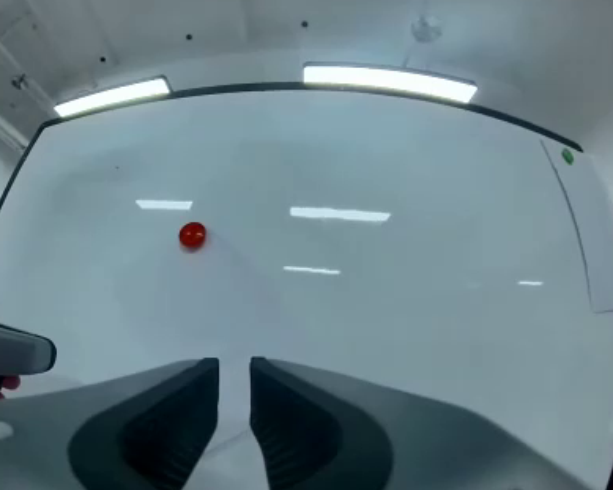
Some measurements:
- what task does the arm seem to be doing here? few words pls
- Probably reaching for a small red object
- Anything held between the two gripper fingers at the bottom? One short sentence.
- No, nothing is held between the fingers.
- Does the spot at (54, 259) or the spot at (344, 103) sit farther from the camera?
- the spot at (344, 103)
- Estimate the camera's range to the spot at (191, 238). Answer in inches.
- 8.8 inches
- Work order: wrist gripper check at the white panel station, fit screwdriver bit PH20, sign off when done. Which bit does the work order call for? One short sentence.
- The work order calls for bit PH20.
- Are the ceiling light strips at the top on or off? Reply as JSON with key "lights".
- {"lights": "on"}
